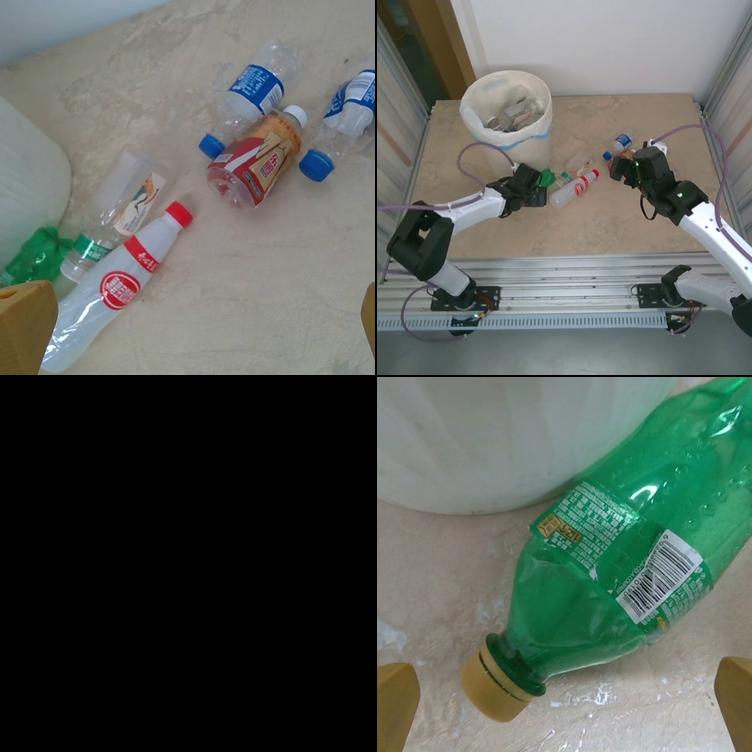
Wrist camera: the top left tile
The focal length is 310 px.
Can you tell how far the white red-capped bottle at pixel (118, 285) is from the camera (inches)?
approximately 12.2 in
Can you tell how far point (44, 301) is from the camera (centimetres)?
approximately 9.2 cm
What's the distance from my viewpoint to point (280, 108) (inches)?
approximately 14.8 in
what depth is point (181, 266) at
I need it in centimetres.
approximately 34.3 cm
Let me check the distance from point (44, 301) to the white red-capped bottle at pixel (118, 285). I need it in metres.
approximately 0.228 m
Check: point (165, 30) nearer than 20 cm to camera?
nope
